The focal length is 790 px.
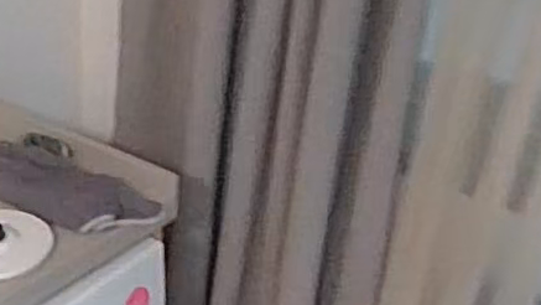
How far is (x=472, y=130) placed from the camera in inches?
45.34

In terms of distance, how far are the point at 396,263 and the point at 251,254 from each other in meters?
0.25

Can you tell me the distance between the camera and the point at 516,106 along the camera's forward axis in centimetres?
107.5

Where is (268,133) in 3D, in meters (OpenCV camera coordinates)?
(-0.005, -0.031, 1.289)

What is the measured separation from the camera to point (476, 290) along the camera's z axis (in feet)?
3.83

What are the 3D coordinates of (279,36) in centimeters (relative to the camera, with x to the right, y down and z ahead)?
(1.2, -17.7, 123.0)

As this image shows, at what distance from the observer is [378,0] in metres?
1.15

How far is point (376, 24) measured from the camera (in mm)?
1162

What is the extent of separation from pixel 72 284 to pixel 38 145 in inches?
10.41

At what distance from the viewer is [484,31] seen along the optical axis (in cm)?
111.4

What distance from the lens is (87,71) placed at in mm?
1563

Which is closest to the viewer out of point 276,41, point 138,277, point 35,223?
point 35,223

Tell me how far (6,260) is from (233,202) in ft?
1.66

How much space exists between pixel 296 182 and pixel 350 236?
124mm

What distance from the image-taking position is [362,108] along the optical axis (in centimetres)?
120.4

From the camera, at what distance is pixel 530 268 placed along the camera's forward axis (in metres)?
1.15

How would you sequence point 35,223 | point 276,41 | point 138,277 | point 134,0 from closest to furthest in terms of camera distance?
point 35,223, point 138,277, point 276,41, point 134,0

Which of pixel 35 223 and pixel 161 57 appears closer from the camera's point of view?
pixel 35 223

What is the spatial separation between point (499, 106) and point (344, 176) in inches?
9.87

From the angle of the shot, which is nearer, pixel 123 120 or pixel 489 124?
pixel 489 124

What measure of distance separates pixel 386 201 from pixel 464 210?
0.13 metres

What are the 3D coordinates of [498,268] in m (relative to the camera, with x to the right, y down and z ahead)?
(0.316, 0.163, 1.149)

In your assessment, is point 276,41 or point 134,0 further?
point 134,0
